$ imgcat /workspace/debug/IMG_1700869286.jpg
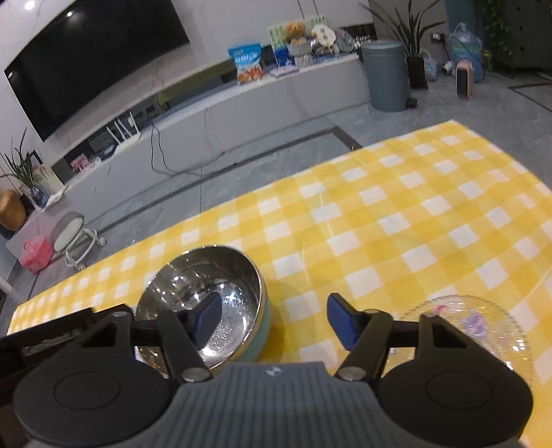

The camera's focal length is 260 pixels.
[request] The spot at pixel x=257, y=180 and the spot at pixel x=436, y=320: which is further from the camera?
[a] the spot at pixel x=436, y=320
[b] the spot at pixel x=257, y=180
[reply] b
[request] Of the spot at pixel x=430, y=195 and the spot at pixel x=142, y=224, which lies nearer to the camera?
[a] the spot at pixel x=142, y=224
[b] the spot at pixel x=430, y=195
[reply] b
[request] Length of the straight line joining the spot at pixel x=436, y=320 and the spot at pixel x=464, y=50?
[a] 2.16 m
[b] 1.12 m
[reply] a
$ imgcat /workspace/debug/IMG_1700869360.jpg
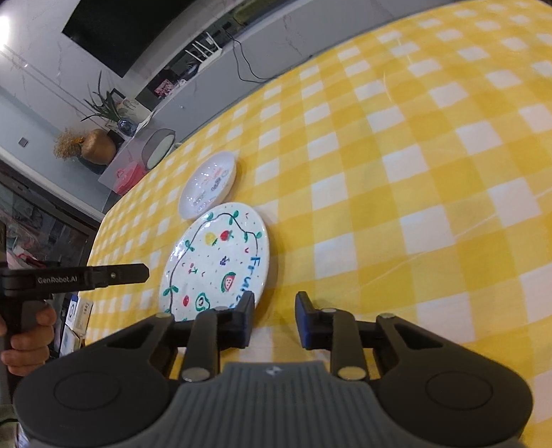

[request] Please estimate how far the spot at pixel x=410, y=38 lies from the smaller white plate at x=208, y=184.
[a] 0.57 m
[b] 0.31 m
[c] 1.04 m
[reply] b
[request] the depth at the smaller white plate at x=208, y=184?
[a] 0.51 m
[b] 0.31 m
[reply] b
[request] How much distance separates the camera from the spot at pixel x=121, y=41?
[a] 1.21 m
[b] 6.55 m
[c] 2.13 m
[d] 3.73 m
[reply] a
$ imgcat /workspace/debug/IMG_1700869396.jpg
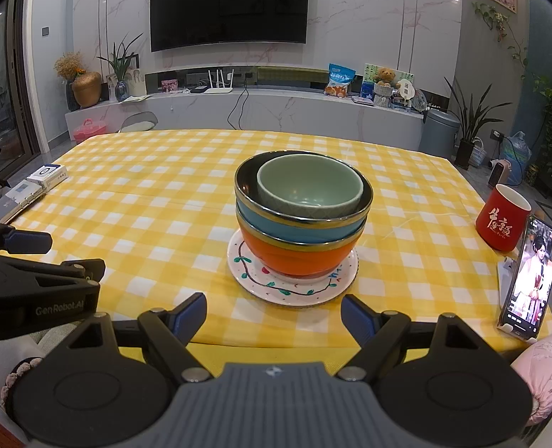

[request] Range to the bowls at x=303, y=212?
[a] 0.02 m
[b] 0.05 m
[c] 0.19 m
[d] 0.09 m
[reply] c
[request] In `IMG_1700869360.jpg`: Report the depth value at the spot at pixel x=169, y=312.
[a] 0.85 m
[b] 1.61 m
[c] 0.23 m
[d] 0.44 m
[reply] c
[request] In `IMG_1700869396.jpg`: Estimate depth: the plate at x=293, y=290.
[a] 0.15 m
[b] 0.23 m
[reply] b
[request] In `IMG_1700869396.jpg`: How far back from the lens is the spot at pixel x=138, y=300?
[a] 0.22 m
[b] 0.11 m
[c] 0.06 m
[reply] a
